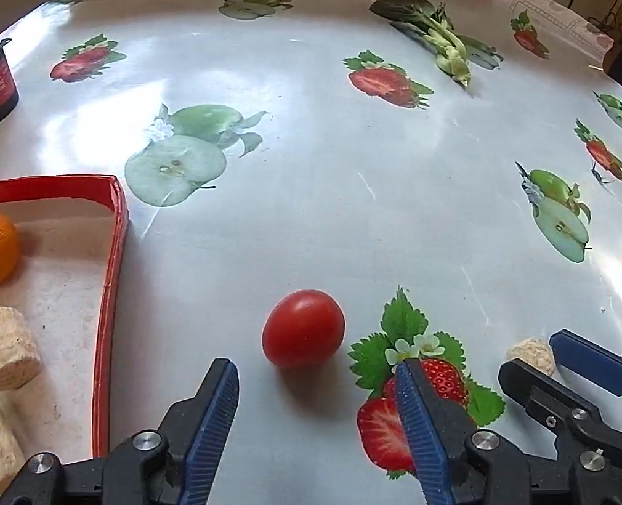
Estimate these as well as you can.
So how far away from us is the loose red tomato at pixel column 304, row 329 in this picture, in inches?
It's about 5.5 in away.
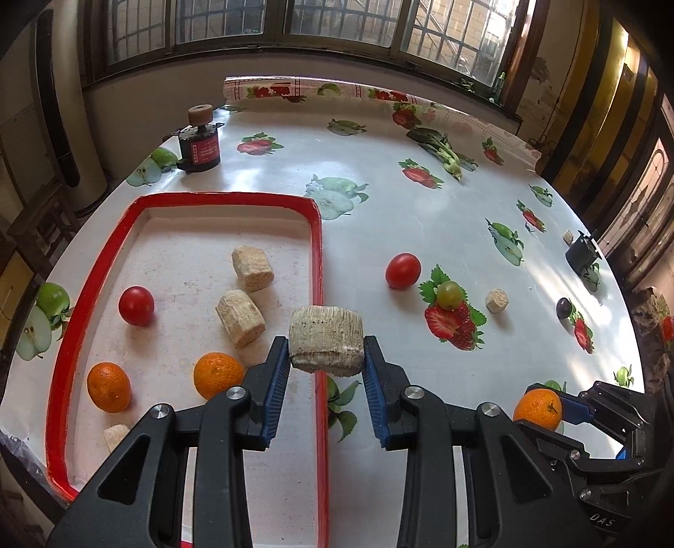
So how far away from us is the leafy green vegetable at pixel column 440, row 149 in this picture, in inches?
It's about 17.4 in away.
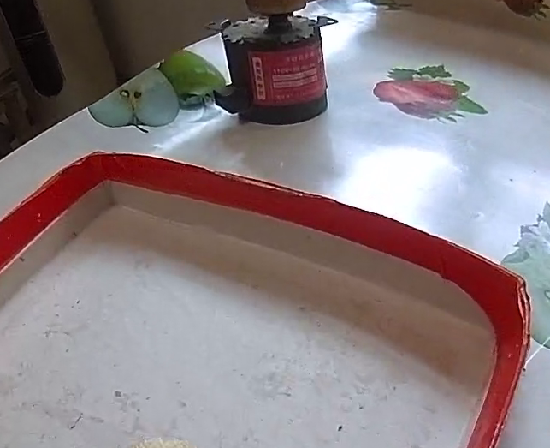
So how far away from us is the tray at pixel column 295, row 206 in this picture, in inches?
It's about 8.2 in away.
